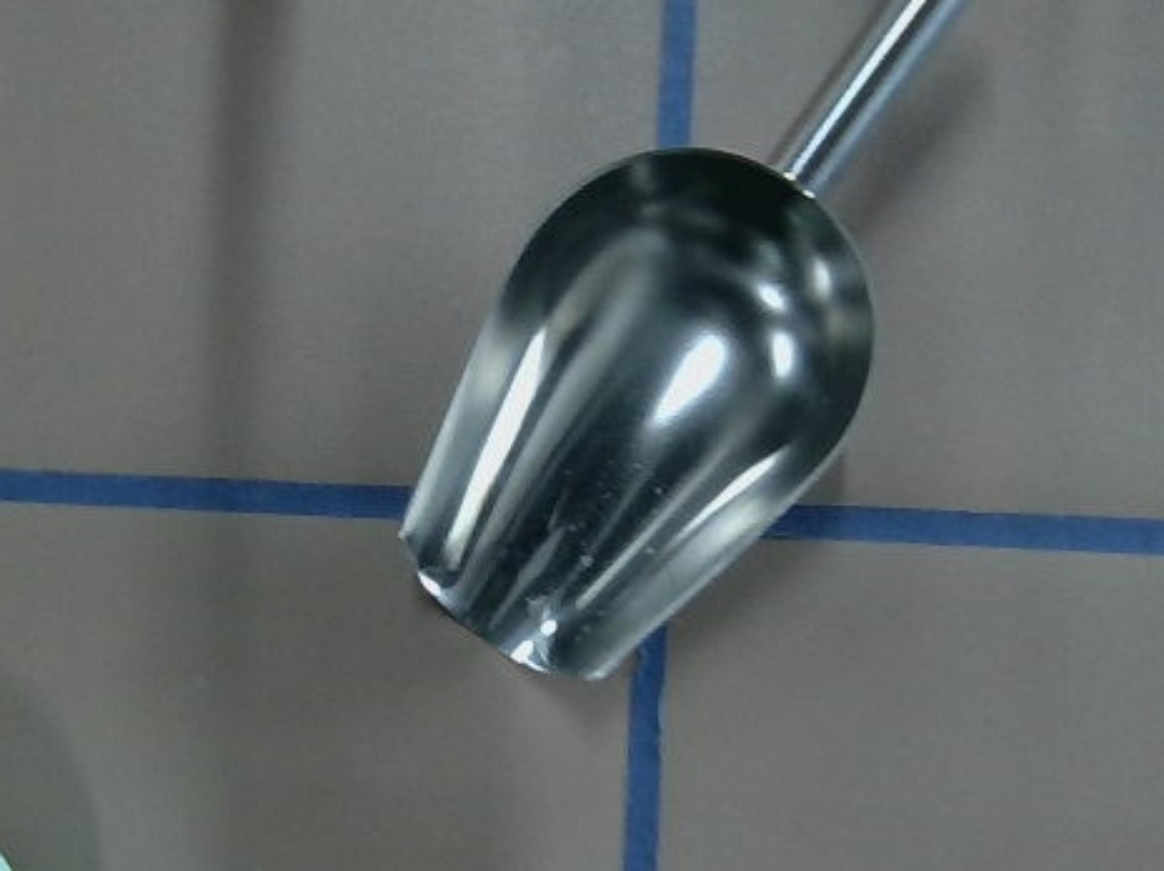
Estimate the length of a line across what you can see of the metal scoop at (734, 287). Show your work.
Real span ≈ 8.8 cm
Edges: (563, 202), (870, 355)
Span in the image = sqrt((870 - 563)^2 + (355 - 202)^2) = 343 px
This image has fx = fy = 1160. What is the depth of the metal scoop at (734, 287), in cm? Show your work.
Depth = focal length * real span / span in the image = 1160 * 8.8 / 343 = 29.8 cm
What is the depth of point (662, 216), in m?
0.30
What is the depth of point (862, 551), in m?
0.33
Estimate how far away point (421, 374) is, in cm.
34.6
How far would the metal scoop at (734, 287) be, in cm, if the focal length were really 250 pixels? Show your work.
Depth = focal length * real span / span in the image = 250 * 8.8 / 343 = 6.4 cm
